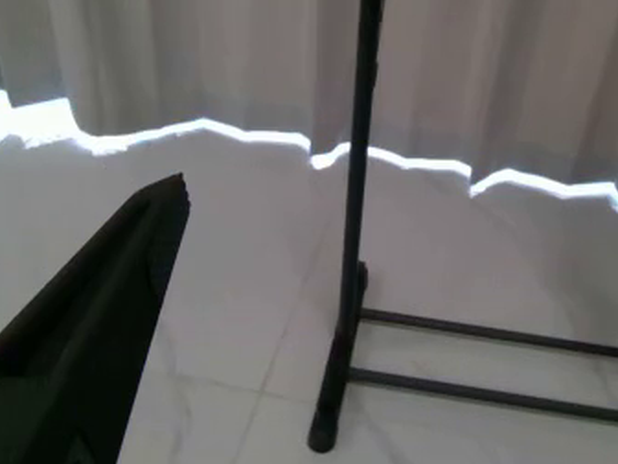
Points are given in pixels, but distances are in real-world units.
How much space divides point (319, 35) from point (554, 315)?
2.716 ft

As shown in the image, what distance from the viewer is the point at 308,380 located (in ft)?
3.21

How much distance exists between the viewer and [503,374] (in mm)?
1000

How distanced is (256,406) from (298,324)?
183mm

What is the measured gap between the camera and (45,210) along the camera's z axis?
129.1cm

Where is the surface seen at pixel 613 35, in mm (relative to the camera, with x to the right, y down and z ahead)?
(701, -450, 1289)

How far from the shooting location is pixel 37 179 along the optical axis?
1374mm

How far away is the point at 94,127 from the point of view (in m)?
1.53

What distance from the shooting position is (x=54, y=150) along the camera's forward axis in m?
1.47

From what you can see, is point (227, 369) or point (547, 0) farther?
point (547, 0)

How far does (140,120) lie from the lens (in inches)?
62.28

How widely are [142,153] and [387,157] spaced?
605 mm

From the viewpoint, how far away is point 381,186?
1443 mm

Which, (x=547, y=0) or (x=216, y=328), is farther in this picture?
(x=547, y=0)

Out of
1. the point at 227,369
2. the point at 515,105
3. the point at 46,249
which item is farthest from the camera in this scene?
the point at 515,105

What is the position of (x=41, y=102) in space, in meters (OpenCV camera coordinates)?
(-0.673, -0.331, 1.572)

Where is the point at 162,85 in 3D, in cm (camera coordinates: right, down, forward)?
(-36.8, -37.6, 156.0)

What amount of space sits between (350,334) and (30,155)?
91.7cm

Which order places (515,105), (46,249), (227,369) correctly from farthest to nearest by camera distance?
(515,105)
(46,249)
(227,369)

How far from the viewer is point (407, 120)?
1556 millimetres

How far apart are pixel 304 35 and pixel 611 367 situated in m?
1.01

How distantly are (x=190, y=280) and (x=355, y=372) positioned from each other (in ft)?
1.21

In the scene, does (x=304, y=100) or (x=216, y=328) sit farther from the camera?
(x=304, y=100)
